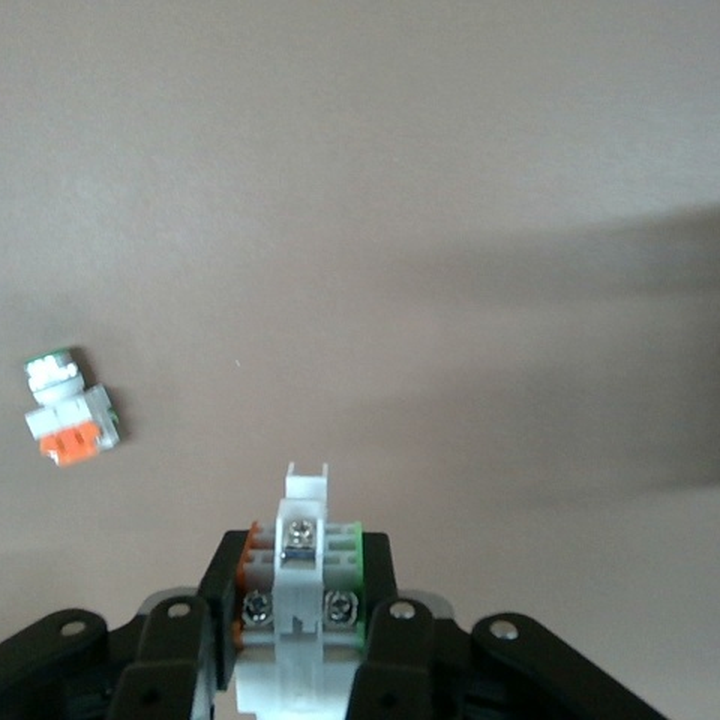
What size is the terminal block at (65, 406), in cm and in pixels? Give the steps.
Actual size ≈ 6.3 cm
Endpoints: (42, 356), (89, 456)
Apparent size = √((89 − 42)² + (456 − 356)²) = 110 px
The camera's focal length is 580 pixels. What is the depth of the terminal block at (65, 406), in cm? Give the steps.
Depth = focal length × actual size / apparent size = 580 × 6.3 / 110 = 33.2 cm
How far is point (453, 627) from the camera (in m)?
0.120
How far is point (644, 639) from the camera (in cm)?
39.1
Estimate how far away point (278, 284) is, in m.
0.338
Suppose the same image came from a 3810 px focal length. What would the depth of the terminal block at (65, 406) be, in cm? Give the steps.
Depth = focal length × actual size / apparent size = 3810 × 6.3 / 110 = 218.2 cm
